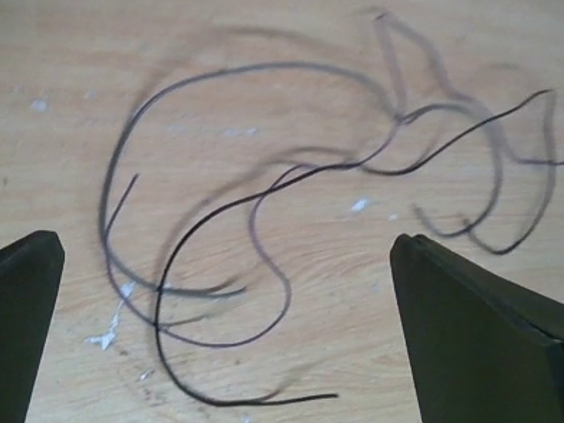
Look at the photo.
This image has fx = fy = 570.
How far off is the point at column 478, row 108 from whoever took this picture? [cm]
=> Approx. 49.1 cm.
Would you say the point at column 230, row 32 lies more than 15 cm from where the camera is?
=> Yes.
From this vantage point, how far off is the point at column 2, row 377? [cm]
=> Approx. 10.8 cm.
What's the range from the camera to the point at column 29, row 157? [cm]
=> Approx. 27.8 cm.
